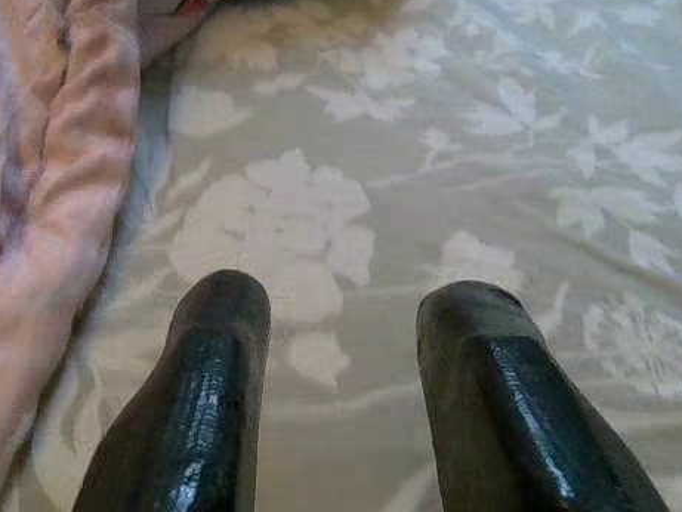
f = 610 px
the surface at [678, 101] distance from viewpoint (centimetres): 39.3
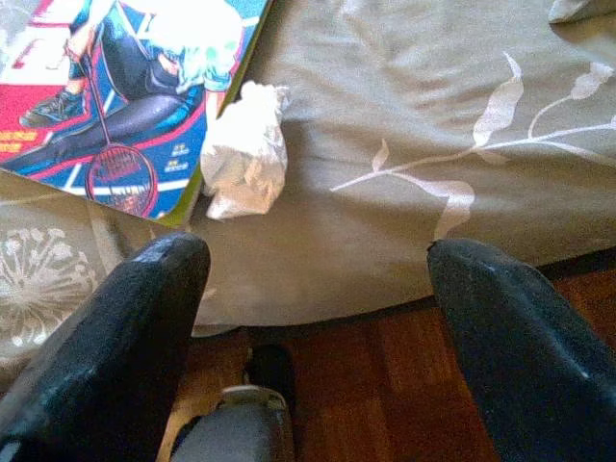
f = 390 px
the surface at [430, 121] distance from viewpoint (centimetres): 22.7
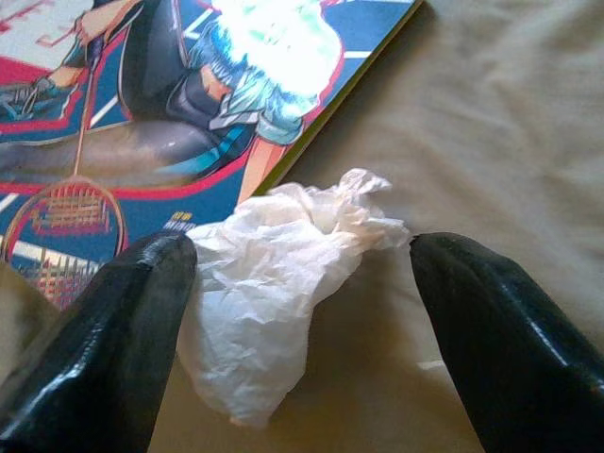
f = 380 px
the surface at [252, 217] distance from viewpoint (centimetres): 10.3
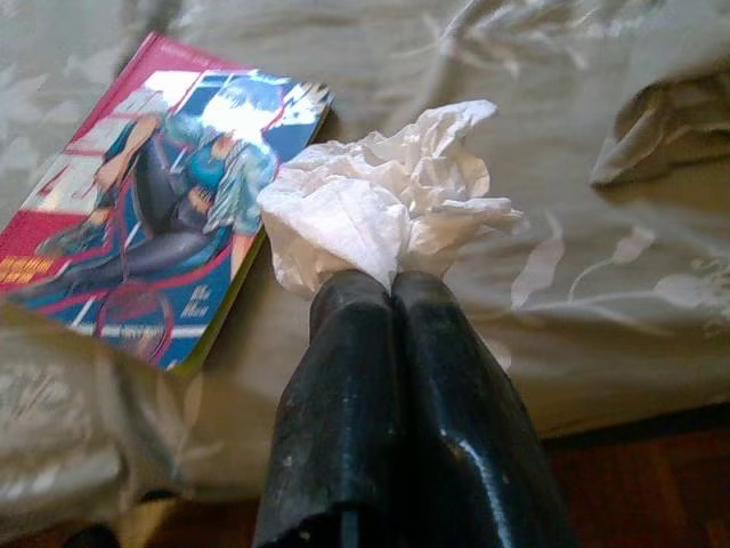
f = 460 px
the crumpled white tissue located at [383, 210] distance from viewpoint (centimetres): 11.4
